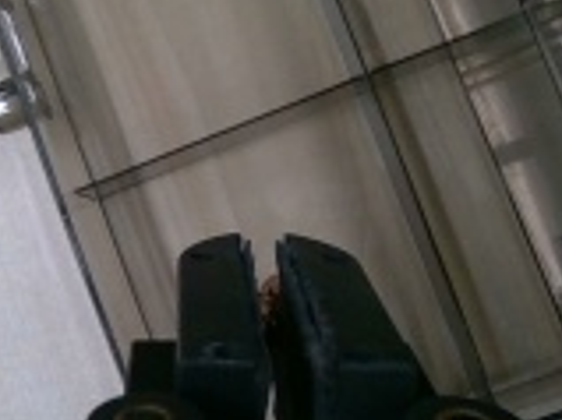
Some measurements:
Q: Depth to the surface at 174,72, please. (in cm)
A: 17.6 cm
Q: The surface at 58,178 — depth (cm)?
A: 17.4 cm
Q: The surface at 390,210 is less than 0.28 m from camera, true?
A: yes
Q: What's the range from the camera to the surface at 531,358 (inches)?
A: 6.9 in
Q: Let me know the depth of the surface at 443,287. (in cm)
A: 17.6 cm
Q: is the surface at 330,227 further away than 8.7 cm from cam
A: yes
